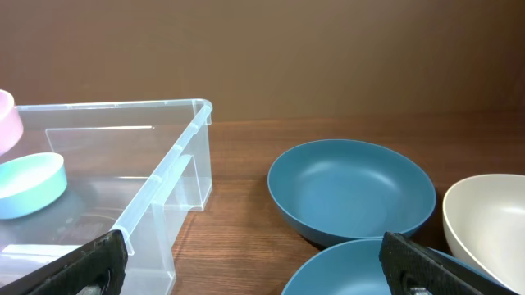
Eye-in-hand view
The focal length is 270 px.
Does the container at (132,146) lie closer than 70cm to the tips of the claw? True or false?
true
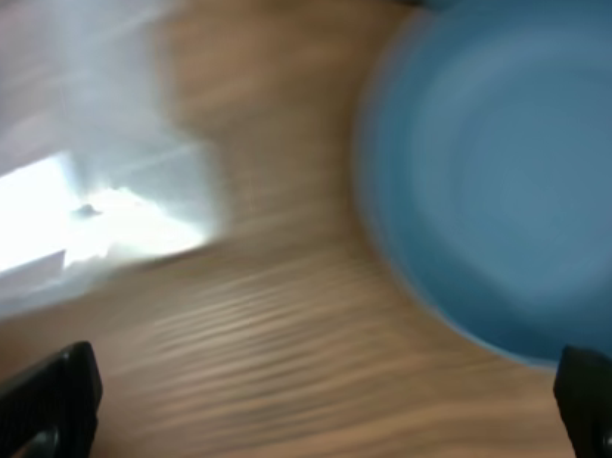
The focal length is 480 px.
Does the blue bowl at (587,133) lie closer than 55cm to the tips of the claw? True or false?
true
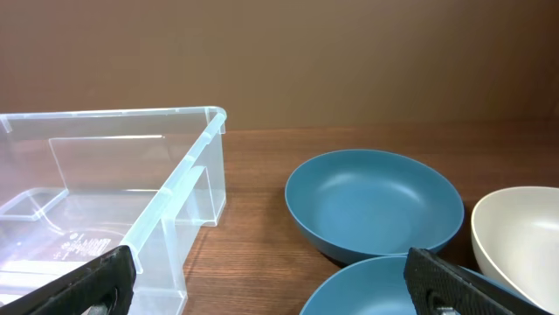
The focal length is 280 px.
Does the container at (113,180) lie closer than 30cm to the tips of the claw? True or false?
false
